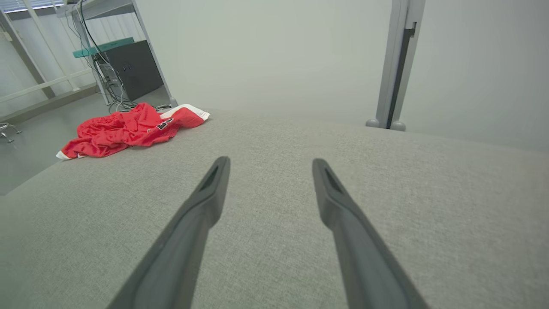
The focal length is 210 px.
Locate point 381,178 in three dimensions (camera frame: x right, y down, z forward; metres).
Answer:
(0.133, 0.033, 0.256)

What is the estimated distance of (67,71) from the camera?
2.340 meters

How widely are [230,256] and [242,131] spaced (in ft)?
0.835

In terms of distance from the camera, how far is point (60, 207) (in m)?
0.304

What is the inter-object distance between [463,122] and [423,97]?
119mm

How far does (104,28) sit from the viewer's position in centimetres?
256.9

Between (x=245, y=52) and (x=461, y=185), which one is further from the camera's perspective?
(x=245, y=52)

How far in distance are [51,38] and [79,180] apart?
3.012 metres

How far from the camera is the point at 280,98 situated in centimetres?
76.9

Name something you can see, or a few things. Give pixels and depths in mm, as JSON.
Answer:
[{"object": "garment", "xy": [129, 129], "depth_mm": 444}]

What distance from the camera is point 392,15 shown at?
0.484 metres

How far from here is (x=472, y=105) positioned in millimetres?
498

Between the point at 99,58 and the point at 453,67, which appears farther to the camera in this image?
the point at 99,58

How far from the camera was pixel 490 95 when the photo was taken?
46.8 cm

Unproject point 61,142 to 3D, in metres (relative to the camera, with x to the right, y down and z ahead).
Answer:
(-1.545, -0.070, 1.469)

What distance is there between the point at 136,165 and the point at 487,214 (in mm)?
478

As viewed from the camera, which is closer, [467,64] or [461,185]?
[461,185]

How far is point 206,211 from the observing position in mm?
76
